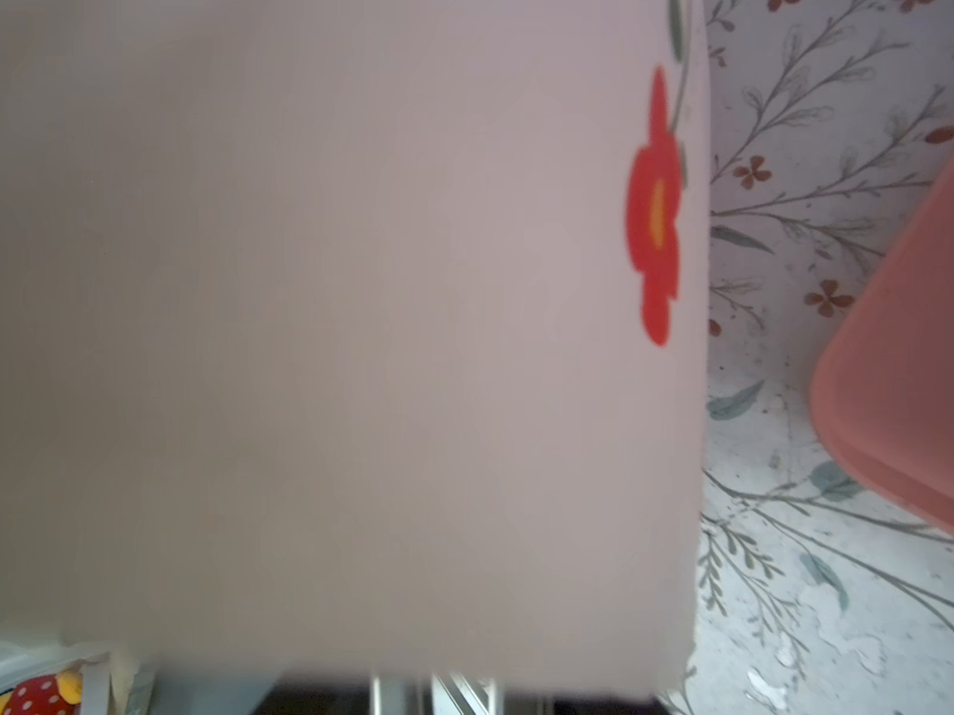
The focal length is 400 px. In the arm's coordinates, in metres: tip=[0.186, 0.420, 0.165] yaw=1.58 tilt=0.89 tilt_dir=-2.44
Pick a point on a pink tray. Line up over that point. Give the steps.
Pink tray: pixel (926, 380)
Going straight down, the gripper lands at: (631, 491)
Offset right in the picture ≈ 0.107 m
Offset up in the picture ≈ 0.046 m
Picture right, in the arm's axes = (cos(yaw), sin(yaw)) = (cos(1.58), sin(1.58)) = (-0.009, 1.000)
Picture up, in the arm's axes = (-sin(yaw), cos(yaw)) = (-1.000, -0.009)
Move = offset right * picture right + offset up * picture up = 0.107 * (-0.009, 1.000) + 0.046 * (-1.000, -0.009) = (-0.047, 0.107) m
Target = tip + move = (0.186, 0.420) + (-0.047, 0.107) = (0.139, 0.527) m
Length of the move = sqrt((-0.047)^2 + 0.107^2) = 0.117 m
Lined up before moving (within 0.02 m)? 0.117 >= 0.02, so no
